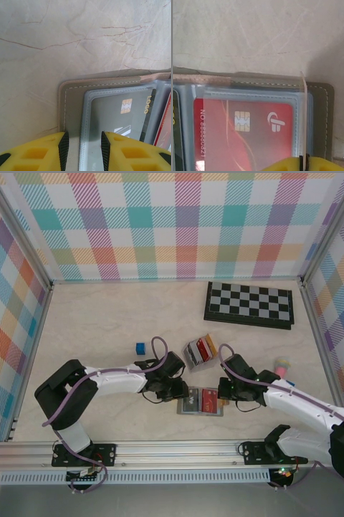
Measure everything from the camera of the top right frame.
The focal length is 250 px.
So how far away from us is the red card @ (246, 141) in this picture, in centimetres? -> 13.9cm
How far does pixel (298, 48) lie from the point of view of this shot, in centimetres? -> 12.9cm
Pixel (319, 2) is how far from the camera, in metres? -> 0.121m
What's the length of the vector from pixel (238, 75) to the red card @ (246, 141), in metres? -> 0.037m
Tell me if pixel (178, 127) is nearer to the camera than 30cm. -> Yep
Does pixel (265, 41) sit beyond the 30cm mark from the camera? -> Nope
